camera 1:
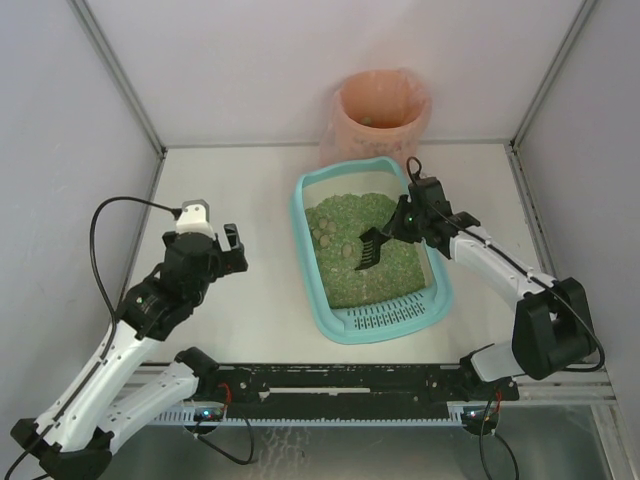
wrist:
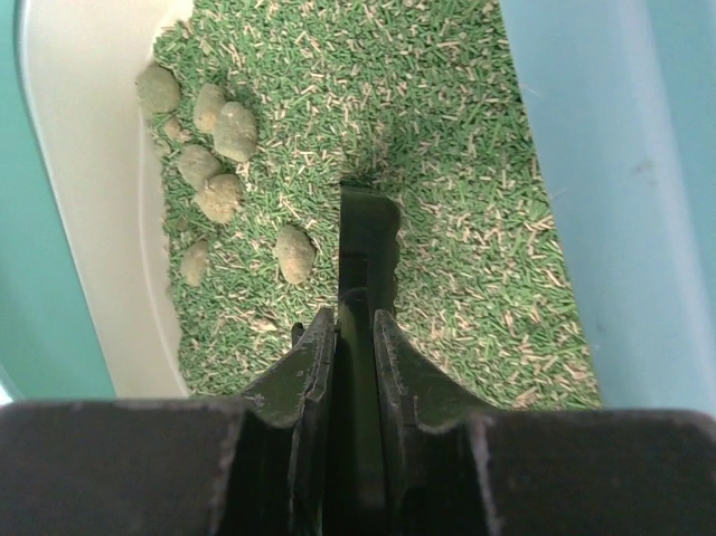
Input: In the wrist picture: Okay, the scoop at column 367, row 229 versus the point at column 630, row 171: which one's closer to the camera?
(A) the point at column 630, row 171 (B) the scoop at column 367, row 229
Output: (A)
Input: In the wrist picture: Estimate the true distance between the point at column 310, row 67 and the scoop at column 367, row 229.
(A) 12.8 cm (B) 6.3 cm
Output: (A)
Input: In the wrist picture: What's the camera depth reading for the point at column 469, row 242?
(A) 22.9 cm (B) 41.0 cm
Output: (A)
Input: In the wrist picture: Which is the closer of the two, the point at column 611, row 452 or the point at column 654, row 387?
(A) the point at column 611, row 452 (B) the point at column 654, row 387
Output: (A)
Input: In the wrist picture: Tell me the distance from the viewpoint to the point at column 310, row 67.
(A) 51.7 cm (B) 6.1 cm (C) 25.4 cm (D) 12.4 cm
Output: (C)
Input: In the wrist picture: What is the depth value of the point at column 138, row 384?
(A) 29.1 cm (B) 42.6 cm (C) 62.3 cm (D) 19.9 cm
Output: (A)
